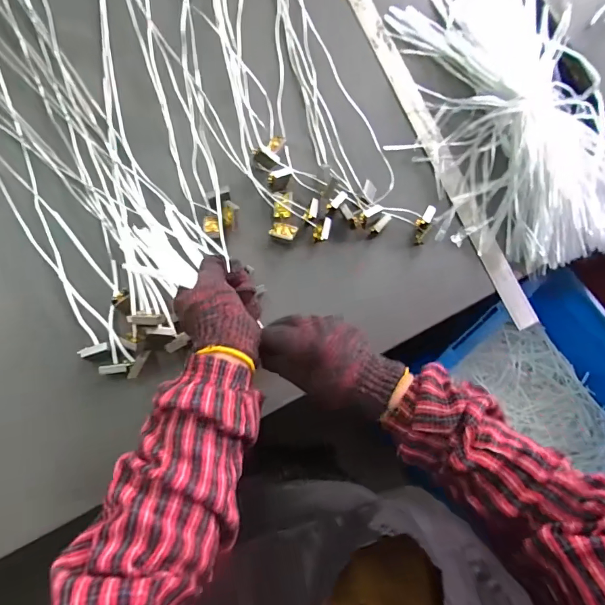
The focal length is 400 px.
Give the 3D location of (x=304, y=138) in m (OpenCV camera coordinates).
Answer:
(0.003, -0.254, 0.618)

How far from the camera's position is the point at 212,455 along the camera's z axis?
12.61 inches

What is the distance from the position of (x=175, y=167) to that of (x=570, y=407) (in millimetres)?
942

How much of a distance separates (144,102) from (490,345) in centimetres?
79.3

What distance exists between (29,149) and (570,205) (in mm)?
773

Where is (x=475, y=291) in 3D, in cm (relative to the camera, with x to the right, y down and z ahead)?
(26.1, -1.7, 60.1)

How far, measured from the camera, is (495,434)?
0.35 m

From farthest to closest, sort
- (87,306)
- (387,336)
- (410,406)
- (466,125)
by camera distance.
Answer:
(466,125)
(387,336)
(87,306)
(410,406)

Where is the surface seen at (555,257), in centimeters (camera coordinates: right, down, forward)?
(38.8, -6.8, 61.0)

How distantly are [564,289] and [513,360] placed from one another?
0.18m

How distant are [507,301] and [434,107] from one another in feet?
1.10

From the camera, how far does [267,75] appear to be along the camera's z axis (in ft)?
2.06

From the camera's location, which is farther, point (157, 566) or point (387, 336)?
point (387, 336)

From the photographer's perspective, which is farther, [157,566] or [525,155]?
[525,155]

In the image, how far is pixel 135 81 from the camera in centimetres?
59.4

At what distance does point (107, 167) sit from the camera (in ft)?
1.78

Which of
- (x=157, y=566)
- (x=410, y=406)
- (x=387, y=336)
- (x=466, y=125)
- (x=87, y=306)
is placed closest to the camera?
(x=157, y=566)

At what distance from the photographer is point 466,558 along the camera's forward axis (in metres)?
0.26

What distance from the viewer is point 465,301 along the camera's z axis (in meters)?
0.59

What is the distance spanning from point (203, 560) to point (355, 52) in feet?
2.36

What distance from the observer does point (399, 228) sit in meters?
0.61

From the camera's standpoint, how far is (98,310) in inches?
20.26

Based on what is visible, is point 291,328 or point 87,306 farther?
point 87,306
